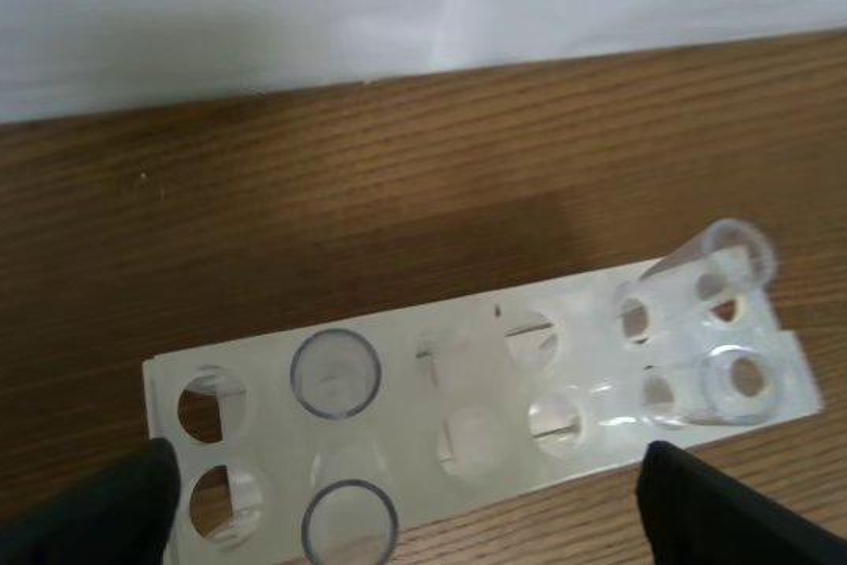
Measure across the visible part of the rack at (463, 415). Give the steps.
Physical span ≈ 5.4 cm
Edges: (450, 300), (498, 501)
Span in pixels = sqrt((498 - 450)^2 + (501 - 300)^2) = 207 px
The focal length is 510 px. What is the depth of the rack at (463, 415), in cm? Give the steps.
Distance = focal length * physical span / span in pixels = 510 * 5.4 / 207 = 13.3 cm
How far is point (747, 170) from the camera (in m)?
0.283
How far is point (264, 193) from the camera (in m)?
0.240
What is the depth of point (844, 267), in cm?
27.2
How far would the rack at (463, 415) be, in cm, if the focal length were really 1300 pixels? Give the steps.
Distance = focal length * physical span / span in pixels = 1300 * 5.4 / 207 = 33.9 cm
